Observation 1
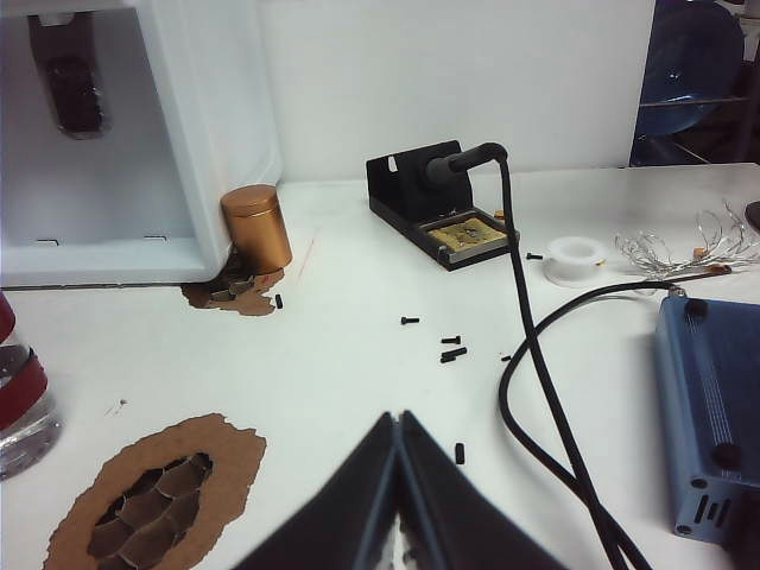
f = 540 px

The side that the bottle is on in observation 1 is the left.
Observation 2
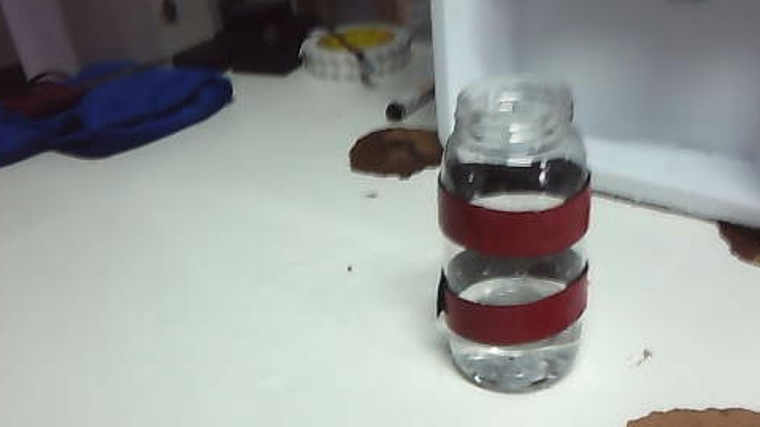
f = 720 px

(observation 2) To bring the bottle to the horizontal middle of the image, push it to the left.
